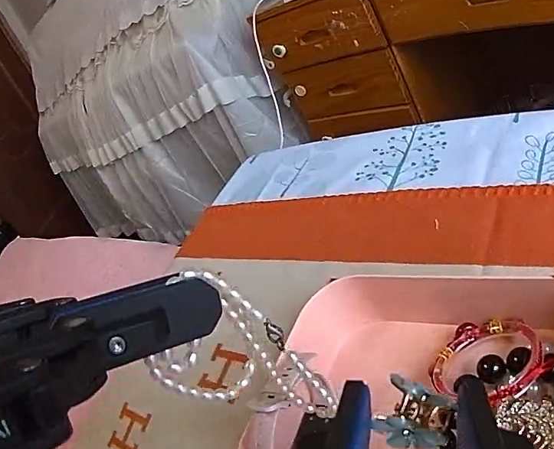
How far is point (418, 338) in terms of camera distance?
0.267 metres

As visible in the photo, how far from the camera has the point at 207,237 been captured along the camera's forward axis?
1.666ft

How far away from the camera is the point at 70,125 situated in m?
1.832

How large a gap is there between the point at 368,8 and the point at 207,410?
0.882 metres

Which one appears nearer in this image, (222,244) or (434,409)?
(434,409)

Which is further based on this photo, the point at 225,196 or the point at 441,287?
the point at 225,196

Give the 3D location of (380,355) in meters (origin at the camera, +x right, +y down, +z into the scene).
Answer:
(0.062, 0.080, 0.274)

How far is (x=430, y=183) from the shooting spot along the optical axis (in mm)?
374

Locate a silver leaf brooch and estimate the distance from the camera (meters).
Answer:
(545, 426), 0.168 meters

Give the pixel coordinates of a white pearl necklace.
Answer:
[226,357]

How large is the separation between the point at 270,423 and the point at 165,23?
1.278 m

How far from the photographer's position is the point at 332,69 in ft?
3.614

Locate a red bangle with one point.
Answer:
(492, 338)

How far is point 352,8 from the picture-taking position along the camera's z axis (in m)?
0.945

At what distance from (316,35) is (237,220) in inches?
28.23

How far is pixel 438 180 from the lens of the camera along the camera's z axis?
36.9cm

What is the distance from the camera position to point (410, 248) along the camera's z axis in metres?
0.328

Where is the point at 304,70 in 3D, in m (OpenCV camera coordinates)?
(0.054, -0.389, 1.149)

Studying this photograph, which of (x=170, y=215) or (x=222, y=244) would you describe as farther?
(x=170, y=215)

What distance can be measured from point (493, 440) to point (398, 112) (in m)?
1.091
